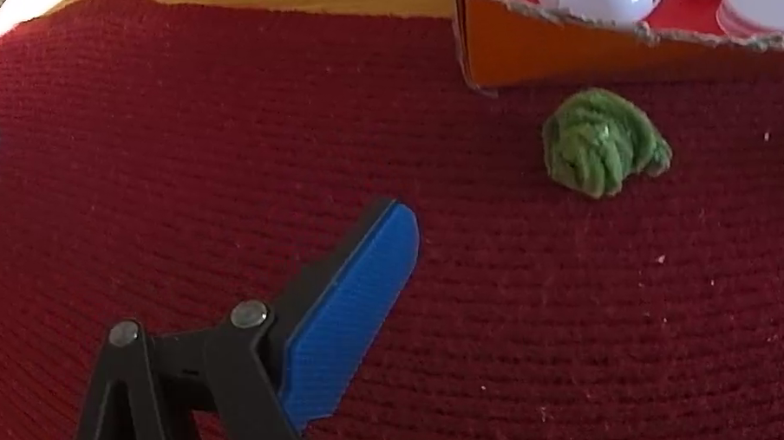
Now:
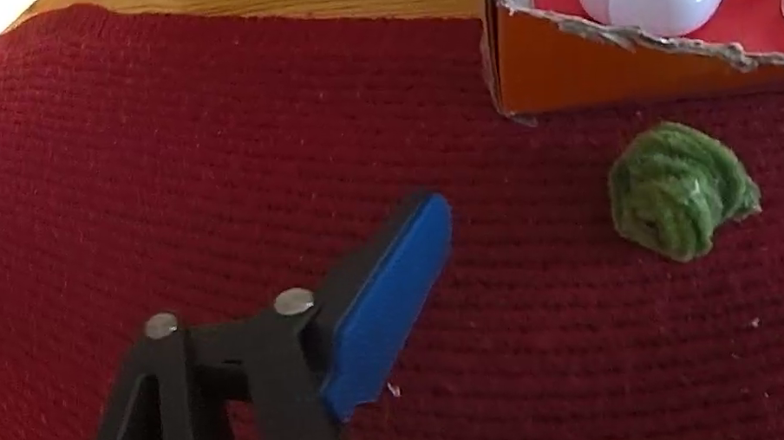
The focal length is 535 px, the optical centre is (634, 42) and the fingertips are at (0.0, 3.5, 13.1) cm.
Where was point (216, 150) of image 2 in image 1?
[238, 107]
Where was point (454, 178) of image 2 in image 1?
[428, 133]
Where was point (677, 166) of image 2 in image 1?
[594, 117]
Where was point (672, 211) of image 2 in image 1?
[586, 150]
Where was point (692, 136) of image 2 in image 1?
[610, 97]
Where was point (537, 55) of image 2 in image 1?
[492, 32]
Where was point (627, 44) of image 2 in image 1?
[557, 21]
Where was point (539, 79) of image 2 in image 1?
[495, 54]
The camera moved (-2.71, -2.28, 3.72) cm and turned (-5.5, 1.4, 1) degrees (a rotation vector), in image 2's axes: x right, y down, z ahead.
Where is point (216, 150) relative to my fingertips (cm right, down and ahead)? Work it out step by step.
In image 1: (238, 107)
Lens distortion: too large to triangulate
Estimated depth: about 13.4 cm
Right of the camera: about -13.8 cm
Down from the camera: about 3.6 cm
Offset = (right, down, depth) - fingertips = (-13.8, 3.6, 13.4) - (0.0, 3.5, 13.1) = (-13.8, 0.1, 0.3) cm
Between the fingers? no
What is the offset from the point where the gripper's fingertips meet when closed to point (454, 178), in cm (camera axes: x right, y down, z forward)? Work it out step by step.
In image 1: (428, 133)
Lens distortion: small
With the camera's turn undone = (428, 133) rotated by (5.5, -1.4, -1) degrees = (417, 85)
Parallax in y = 85 - 178 = -93 px
Pixels from centre = 85 - 42 = 43 px
Depth = (focal length * move down - pixels from centre * move ahead) / parallax = (535 * (-2.28) - 43 * 3.72) / (-93) = (-1219.8 - 159.96) / (-93) = -1379.76 / (-93) = 14.8 cm
Right of the camera: about -5.3 cm
Down from the camera: about 4.0 cm
Offset = (right, down, depth) - fingertips = (-5.3, 4.0, 14.8) - (0.0, 3.5, 13.1) = (-5.3, 0.5, 1.7) cm
Between the fingers? no
